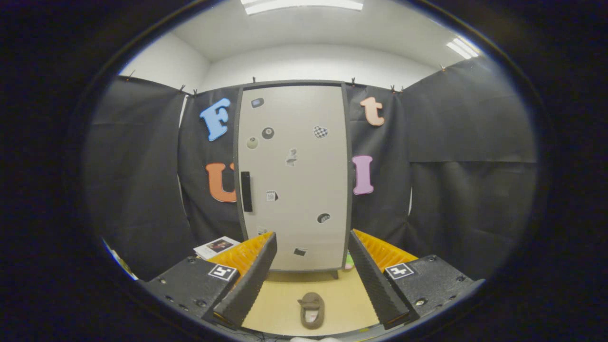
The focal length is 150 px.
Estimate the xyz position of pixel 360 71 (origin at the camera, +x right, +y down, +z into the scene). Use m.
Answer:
(0.483, -1.081, 1.059)

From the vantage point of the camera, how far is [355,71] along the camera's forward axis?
1058 millimetres

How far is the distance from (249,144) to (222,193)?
2.189ft

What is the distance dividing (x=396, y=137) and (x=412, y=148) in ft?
0.573

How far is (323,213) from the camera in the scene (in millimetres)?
508

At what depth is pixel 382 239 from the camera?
3.691 feet

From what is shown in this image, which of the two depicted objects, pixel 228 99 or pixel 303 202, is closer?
pixel 303 202

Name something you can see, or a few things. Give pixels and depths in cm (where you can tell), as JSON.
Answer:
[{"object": "small brown shoe", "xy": [312, 309]}, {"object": "tall pale shoe cabinet", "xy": [294, 176], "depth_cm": 49.8}, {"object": "tan floor", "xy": [284, 299]}, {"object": "dark vertical handle", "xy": [245, 191], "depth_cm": 49.2}]

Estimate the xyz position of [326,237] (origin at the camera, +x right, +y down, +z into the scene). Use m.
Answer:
(0.066, 0.275, 0.514)

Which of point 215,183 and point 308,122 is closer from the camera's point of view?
point 308,122

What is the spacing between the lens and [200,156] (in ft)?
3.139

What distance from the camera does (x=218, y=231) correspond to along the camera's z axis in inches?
36.67

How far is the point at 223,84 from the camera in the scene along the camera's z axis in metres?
1.003

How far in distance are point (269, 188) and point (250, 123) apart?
0.269 metres

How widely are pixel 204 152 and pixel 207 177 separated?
0.227 m

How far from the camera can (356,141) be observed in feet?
3.559

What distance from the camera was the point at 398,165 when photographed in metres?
1.096
